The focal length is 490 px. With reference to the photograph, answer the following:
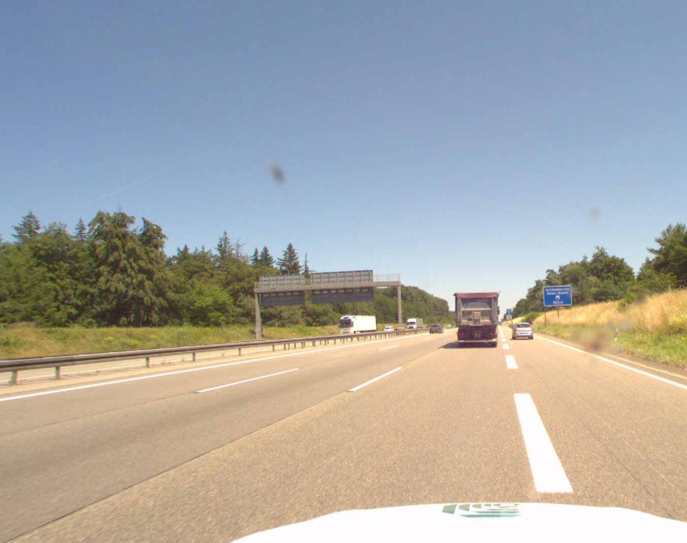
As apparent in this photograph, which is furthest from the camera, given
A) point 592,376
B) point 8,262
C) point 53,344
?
point 8,262

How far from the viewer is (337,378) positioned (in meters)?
14.4

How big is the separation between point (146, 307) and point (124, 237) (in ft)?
33.1

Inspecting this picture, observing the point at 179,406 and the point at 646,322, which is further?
the point at 646,322

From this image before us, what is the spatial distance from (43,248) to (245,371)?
63.4 meters

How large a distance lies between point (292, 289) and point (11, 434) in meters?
67.3

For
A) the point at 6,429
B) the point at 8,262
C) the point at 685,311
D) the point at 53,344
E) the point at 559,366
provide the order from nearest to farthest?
the point at 6,429
the point at 559,366
the point at 685,311
the point at 53,344
the point at 8,262

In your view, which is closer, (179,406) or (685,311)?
(179,406)

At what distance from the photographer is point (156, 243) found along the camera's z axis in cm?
8068

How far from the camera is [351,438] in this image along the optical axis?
6570 mm

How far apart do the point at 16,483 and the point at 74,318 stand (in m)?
74.7

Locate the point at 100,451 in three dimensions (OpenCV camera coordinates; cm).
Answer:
(-286, 224, 695)

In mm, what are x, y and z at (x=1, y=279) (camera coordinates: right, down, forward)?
(-35887, 1396, 66751)

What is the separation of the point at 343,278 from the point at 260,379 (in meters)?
60.1

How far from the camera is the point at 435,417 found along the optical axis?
302 inches

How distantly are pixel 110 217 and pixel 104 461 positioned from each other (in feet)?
253

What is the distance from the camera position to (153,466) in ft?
19.7

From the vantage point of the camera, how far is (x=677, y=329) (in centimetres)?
1759

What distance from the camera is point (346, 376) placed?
15.1 m

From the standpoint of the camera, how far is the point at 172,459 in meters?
6.20

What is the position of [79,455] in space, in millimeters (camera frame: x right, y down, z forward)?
(-3037, 2242, 6849)

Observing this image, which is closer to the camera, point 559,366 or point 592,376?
point 592,376

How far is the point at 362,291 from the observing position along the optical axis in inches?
2908
